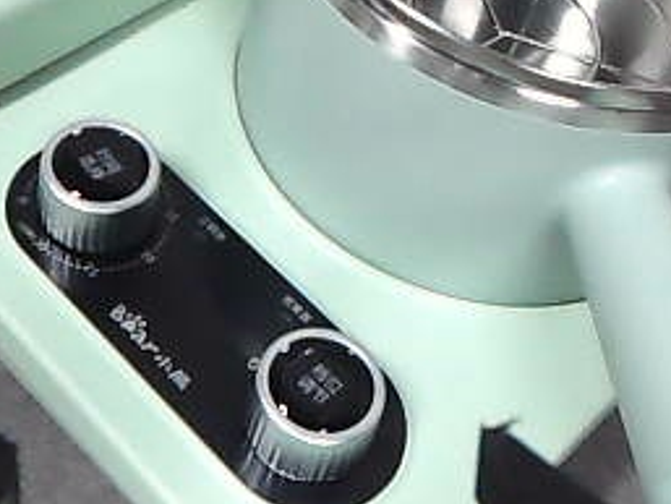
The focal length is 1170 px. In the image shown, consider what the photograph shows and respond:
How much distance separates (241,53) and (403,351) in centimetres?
10.7

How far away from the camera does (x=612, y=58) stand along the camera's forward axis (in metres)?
0.363

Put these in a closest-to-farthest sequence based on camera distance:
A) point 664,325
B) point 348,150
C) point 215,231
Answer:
point 664,325, point 348,150, point 215,231

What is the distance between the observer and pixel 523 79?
26.9cm

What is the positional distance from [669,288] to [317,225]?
0.109m

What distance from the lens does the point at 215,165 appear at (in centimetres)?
35.2

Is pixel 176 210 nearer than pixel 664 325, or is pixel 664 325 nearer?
pixel 664 325

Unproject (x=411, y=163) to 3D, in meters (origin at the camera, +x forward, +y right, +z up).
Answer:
(0.301, 0.019, 0.023)

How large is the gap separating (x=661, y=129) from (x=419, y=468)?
0.343 ft

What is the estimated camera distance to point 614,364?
276 millimetres

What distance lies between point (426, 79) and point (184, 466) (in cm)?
11.3

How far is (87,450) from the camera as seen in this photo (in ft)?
1.022

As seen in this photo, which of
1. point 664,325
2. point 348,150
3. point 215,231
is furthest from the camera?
point 215,231

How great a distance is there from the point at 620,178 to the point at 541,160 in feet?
0.064

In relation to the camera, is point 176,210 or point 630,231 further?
point 176,210

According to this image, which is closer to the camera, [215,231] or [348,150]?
[348,150]

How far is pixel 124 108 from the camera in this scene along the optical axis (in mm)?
357

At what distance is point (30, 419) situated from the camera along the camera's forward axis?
1.160 feet

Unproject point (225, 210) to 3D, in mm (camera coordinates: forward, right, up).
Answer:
(344, -32, 12)

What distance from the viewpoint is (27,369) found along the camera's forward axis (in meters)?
0.314

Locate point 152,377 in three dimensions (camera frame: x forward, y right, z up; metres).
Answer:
(0.307, -0.048, -0.033)

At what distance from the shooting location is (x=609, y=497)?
0.381 metres

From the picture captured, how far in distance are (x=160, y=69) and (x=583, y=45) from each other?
5.19 inches
